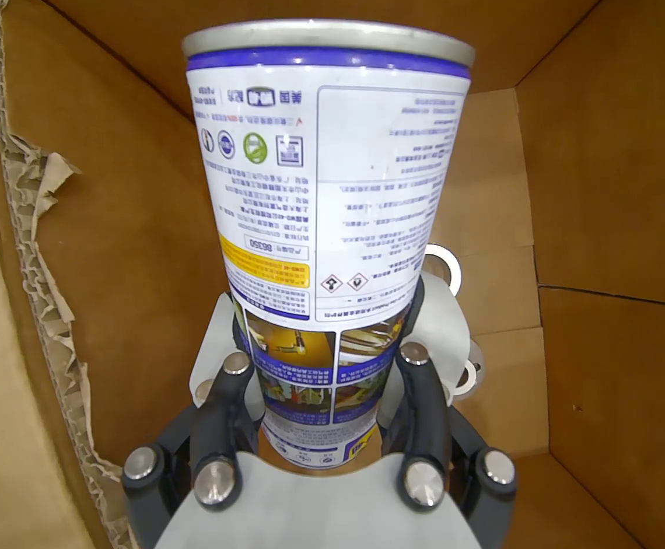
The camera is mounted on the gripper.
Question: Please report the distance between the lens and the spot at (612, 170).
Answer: 130 mm

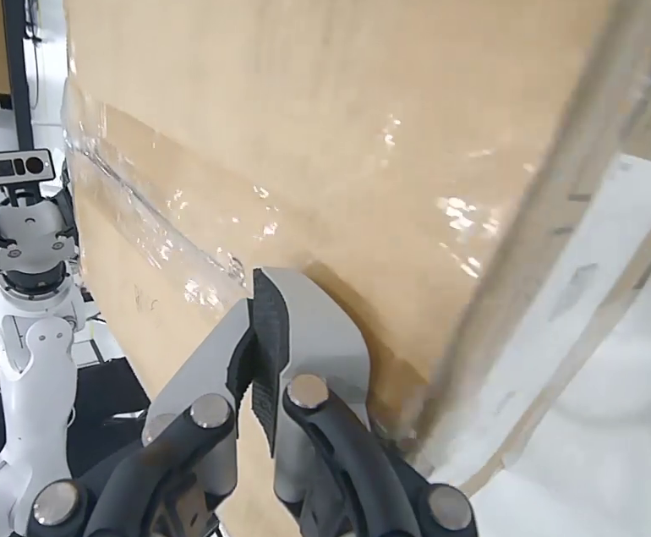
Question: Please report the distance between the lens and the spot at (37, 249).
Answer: 362 mm

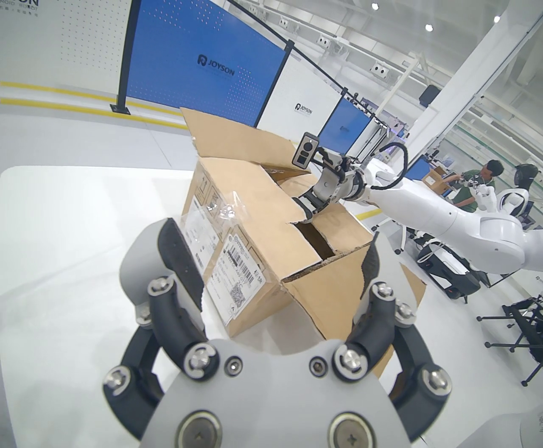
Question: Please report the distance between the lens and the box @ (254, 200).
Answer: 295 mm

